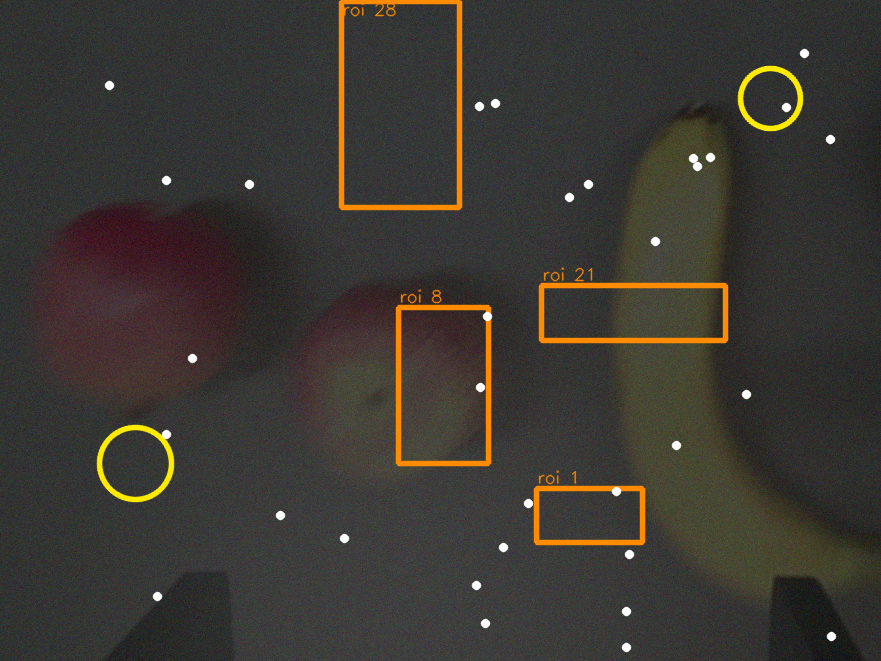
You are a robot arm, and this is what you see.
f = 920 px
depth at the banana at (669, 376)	324 mm
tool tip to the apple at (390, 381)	162 mm
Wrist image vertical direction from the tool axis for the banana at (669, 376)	up
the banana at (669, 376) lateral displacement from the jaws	right 50 mm
